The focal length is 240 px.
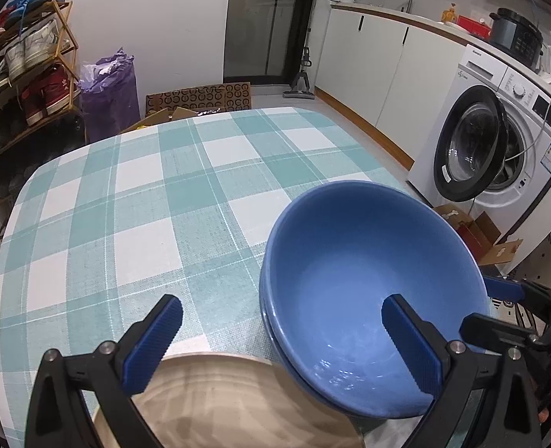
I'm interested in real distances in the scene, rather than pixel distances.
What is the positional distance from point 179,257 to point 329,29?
6.576 feet

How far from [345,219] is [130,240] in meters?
0.232

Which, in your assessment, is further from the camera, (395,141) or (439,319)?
(395,141)

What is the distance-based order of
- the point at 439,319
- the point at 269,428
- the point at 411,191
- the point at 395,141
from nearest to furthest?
the point at 269,428 < the point at 439,319 < the point at 411,191 < the point at 395,141

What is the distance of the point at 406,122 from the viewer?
3.716ft

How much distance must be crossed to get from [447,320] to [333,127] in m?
0.432

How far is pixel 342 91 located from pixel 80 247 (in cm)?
182.9

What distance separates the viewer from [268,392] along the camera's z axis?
14.9 centimetres

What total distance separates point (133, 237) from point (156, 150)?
18.0 centimetres

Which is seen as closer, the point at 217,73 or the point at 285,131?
the point at 285,131

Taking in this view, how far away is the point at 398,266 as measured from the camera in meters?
0.200

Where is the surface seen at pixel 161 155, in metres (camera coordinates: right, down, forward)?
(-0.185, -0.110, 0.344)

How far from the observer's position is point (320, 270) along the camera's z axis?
204 millimetres

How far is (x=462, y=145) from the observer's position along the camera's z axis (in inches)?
30.36

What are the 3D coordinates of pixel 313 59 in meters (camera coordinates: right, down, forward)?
(0.301, -1.353, 1.602)

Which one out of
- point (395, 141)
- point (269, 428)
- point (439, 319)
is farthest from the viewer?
point (395, 141)

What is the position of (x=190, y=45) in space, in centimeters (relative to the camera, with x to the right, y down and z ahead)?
(-36.8, -76.1, 75.9)

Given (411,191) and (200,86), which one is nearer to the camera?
(200,86)

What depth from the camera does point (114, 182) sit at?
0.966ft

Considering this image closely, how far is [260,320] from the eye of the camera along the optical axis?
204 mm

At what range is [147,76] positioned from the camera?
0.775 metres

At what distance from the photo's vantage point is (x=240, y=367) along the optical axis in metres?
0.148

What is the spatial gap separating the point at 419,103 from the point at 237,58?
129.1cm
